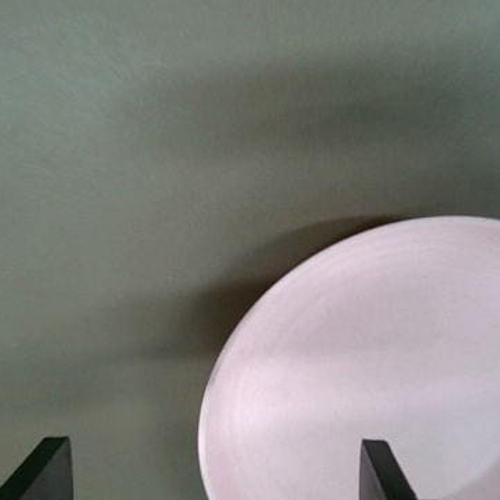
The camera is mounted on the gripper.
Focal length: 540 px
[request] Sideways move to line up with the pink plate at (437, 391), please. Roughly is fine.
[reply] right 10 cm
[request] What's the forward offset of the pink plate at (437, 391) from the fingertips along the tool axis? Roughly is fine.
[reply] 9 cm
